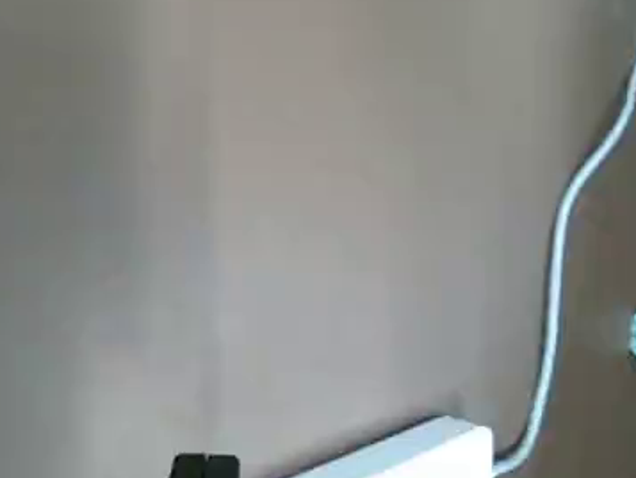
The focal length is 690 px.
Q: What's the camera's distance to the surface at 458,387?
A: About 43.5 cm
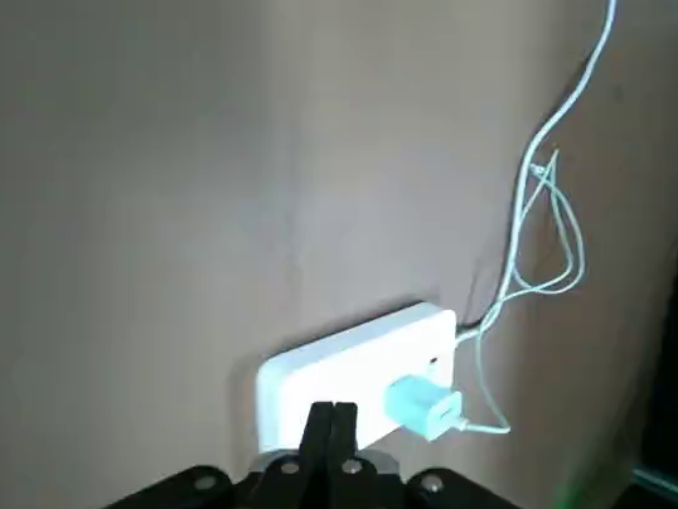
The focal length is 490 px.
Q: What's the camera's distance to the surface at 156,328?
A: About 26.8 cm
